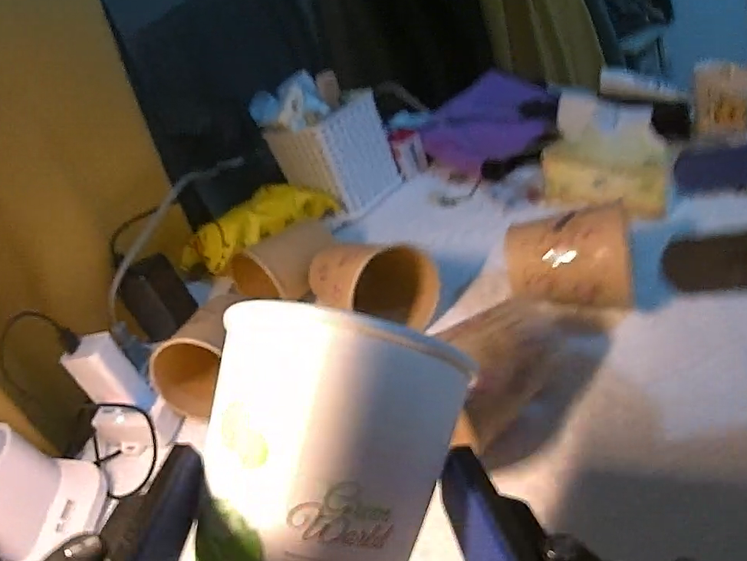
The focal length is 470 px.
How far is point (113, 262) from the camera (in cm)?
36.5
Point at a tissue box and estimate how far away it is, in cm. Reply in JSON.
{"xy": [574, 179], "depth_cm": 35.1}
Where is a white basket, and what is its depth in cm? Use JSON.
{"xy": [344, 158], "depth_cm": 45.7}
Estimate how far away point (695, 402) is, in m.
0.201
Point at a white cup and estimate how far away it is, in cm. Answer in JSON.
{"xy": [336, 410], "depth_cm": 9.2}
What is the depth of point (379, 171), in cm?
49.3
